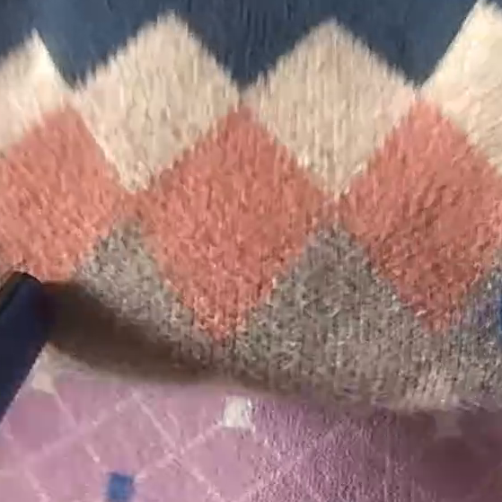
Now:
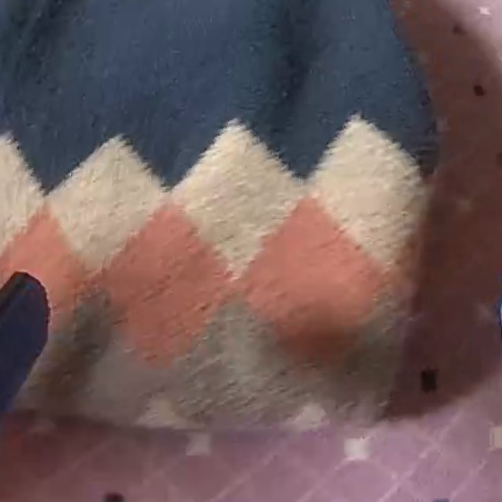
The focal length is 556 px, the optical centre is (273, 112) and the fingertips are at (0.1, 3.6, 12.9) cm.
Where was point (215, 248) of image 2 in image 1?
[491, 162]
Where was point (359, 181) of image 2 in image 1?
out of view
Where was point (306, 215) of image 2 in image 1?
out of view
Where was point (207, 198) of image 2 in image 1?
[471, 95]
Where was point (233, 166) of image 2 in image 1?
[493, 54]
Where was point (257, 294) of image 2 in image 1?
out of view
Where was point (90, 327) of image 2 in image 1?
[327, 276]
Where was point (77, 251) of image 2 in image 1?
[303, 168]
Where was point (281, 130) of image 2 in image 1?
out of view
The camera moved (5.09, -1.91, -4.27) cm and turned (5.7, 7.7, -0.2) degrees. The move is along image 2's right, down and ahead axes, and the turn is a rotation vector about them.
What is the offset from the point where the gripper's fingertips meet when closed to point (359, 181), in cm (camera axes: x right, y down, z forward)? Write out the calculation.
Match in image 1: out of view, so can't triangulate
Depth by eye ≈ 17.5 cm
Right of the camera = (x − centre x) × depth / focal length = (359 − 273) × 17.5 / 556 = 2.7 cm
Down from the camera = (y − centre y) × depth / focal length = (181 − 112) × 17.5 / 556 = 2.2 cm
From the fingertips = (right, down, depth) − fingertips = (2.7, 2.2, 17.5) − (0.1, 3.6, 12.9) = (2.6, -1.4, 4.6) cm
If I closed now, would that point be between the fingertips? no
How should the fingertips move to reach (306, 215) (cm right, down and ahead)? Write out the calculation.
Match in image 1: out of view, so can't triangulate
Depth by eye ≈ 16.9 cm
Right of the camera = (x − centre x) × depth / focal length = (306 − 273) × 16.9 / 556 = 1.0 cm
Down from the camera = (y − centre y) × depth / focal length = (215 − 112) × 16.9 / 556 = 3.1 cm
From the fingertips = (right, down, depth) − fingertips = (1.0, 3.1, 16.9) − (0.1, 3.6, 12.9) = (0.9, -0.5, 4.0) cm
If I closed now, would that point be between the fingertips? no
